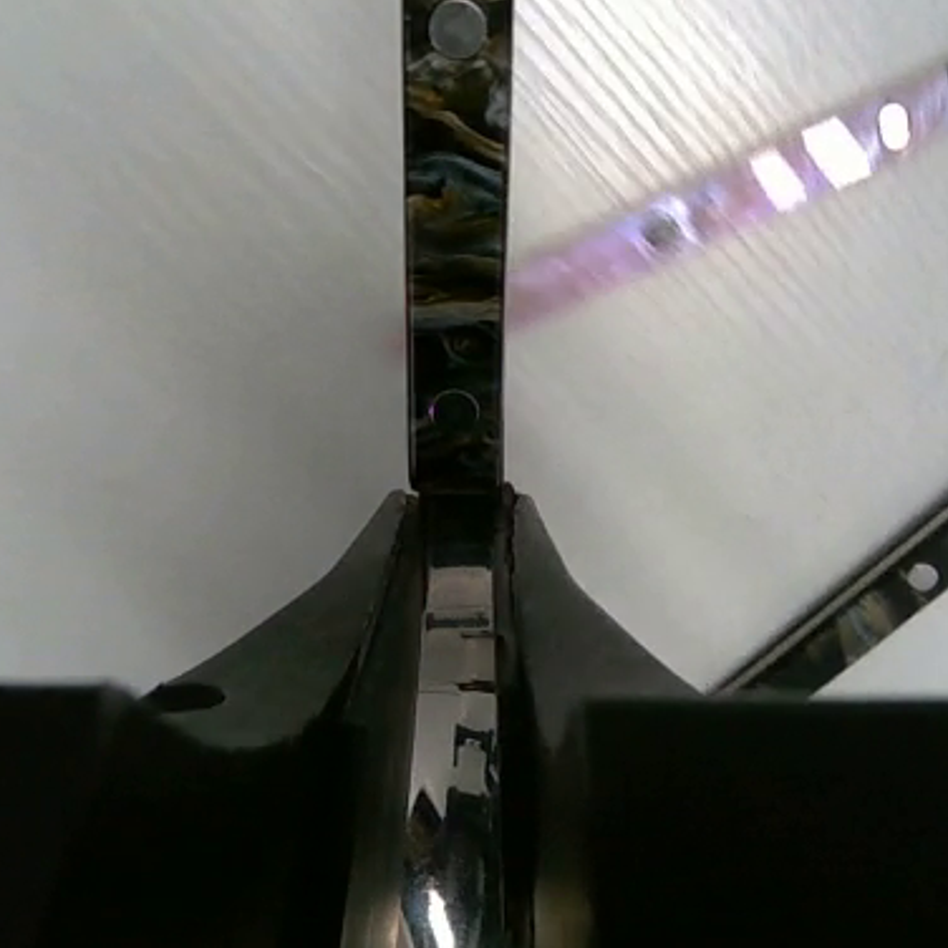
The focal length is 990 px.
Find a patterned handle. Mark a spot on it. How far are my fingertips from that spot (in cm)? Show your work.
Where the fingertips would meet: at (462, 518), depth ≈ 14.9 cm
Patterned handle: at (838, 152), depth ≈ 19.3 cm
Ahead = object depth - fingertip depth = 19.3 - 14.9 = 4.4 cm
Right of the fingertips ≈ 7.2 cm
Down from the fingertips ≈ -6.7 cm
Straight-line distance = sqrt(ahead^2 + right^2 + down^2) = sqrt(4.4^2 + 7.2^2 + (-6.7)^2) = 10.8 cm
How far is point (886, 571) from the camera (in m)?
0.21
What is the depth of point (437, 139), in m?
0.11
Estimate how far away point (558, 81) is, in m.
0.19
